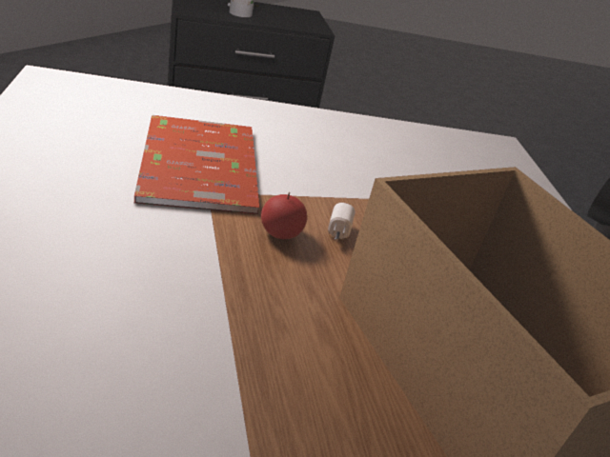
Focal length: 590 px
Taking depth into account, the plug seen at (341, 221) and point (69, 100) are 53.0 centimetres apart.
Point (403, 349) and the book seen at (198, 166) are 43.2 centimetres apart.
The distance from the camera to the plug seen at (341, 221) is 79.1 centimetres.
By my estimate, the book seen at (198, 166) is 87.3 centimetres from the camera.
In this image, point (69, 100) is behind point (203, 176) by roughly 13.8 centimetres.
Point (403, 349) appears at a camera distance of 60.2 centimetres.
